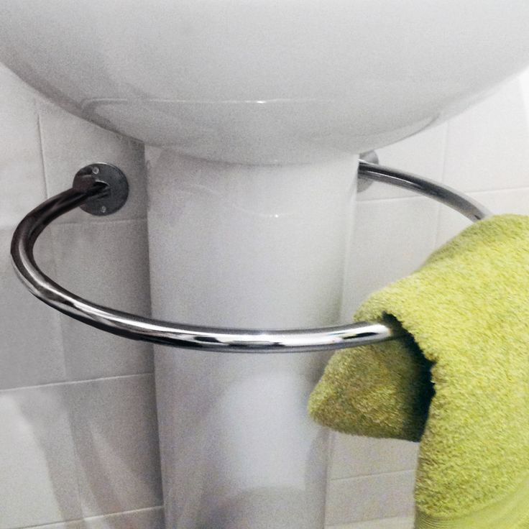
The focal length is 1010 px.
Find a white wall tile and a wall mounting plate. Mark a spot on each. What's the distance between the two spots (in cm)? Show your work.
White wall tile: pixel (106, 284), depth ≈ 118.7 cm
Wall mounting plate: pixel (112, 187), depth ≈ 113.9 cm
Gap in the image plane ≈ 11.2 cm
Depth gap = 118.7 - 113.9 = 4.8 cm
Straight-line distance = √(gap in the image plane² + depth gap²) = √(11.2² + 4.8²) = 12.2 cm
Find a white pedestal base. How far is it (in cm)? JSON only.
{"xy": [244, 285], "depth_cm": 93.5}
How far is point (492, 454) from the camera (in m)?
0.882
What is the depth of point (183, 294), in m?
0.965
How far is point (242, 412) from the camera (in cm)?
99.3
